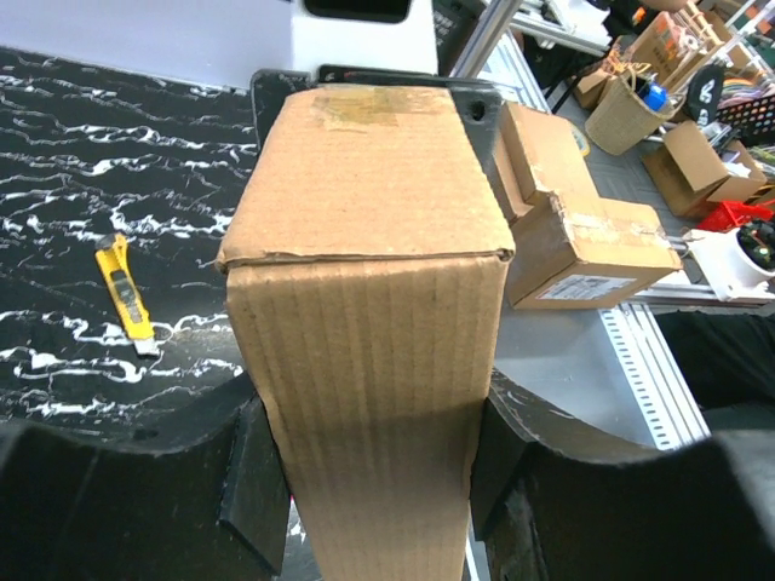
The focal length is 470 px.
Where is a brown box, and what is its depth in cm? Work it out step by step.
Location: (693, 178)
Opposite edges: (675, 127), (722, 199)
Span in pixels = √((722 - 675)² + (199 - 127)²) = 86 px
Real span ≈ 50.0 cm
Distance from the camera = focal length · real span / span in pixels = 470 · 50.0 / 86 = 273.3 cm
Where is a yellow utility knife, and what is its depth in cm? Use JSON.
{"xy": [112, 247], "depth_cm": 50.6}
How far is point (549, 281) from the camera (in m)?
0.62
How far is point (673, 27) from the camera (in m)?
3.04
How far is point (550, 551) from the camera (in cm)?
6.7
